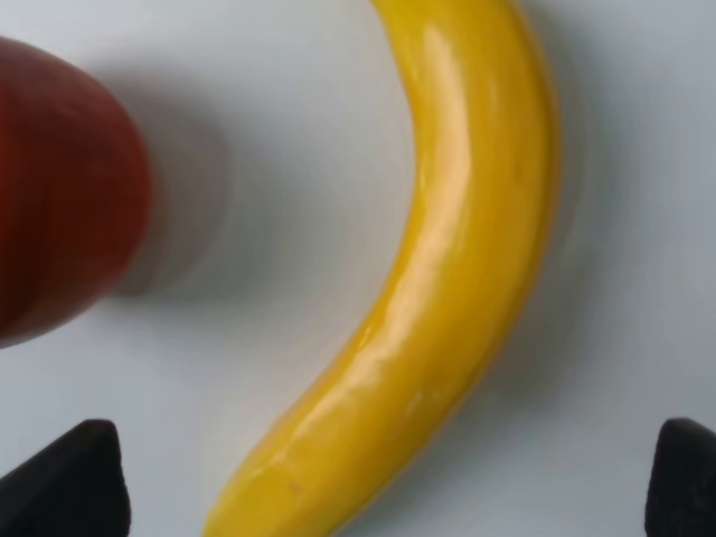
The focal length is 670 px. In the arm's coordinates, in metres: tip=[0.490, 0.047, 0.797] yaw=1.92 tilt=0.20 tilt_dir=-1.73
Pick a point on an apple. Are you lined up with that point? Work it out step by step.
Apple: pixel (56, 190)
Where the gripper would land: (406, 346)
Gap right in the image ≈ -0.076 m
Gap up in the image ≈ 0.038 m
Image right, in the arm's axes = (cos(yaw), sin(yaw)) = (cos(1.92), sin(1.92)) = (-0.342, 0.940)
Image up, in the arm's axes = (-sin(yaw), cos(yaw)) = (-0.940, -0.342)
Move = gap right × image right + gap up × image up = -0.076 × (-0.342, 0.940) + 0.038 × (-0.940, -0.342) = (-0.010, -0.084) m
Goal = tip + move = (0.490, 0.047) + (-0.010, -0.084) = (0.480, -0.037) m
Distance to move = √((-0.010)² + (-0.084)²) = 0.085 m
Lined up (within 0.02 m)? 0.085 ≥ 0.02, so no
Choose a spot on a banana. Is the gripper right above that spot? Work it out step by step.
Banana: pixel (448, 281)
Where the gripper would land: (406, 346)
Gap right in the image ≈ 0.009 m
Gap up in the image ≈ 0.016 m
Image right, in the arm's axes = (cos(yaw), sin(yaw)) = (cos(1.92), sin(1.92)) = (-0.342, 0.940)
Image up, in the arm's axes = (-sin(yaw), cos(yaw)) = (-0.940, -0.342)
Move = gap right × image right + gap up × image up = 0.009 × (-0.342, 0.940) + 0.016 × (-0.940, -0.342) = (-0.018, 0.003) m
Goal = tip + move = (0.490, 0.047) + (-0.018, 0.003) = (0.472, 0.050) m
Distance to move = √((-0.018)² + 0.003²) = 0.018 m
Lined up (within 0.02 m)? 0.018 < 0.02, so yes
